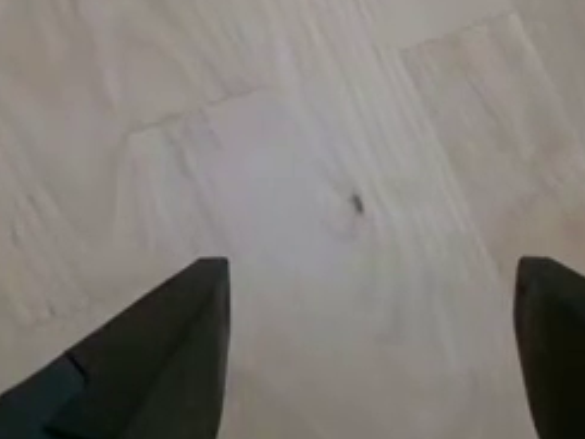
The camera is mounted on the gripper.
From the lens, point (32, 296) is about 0.222 m away.
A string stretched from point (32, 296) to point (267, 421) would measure 0.076 m.
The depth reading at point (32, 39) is 0.234 m.
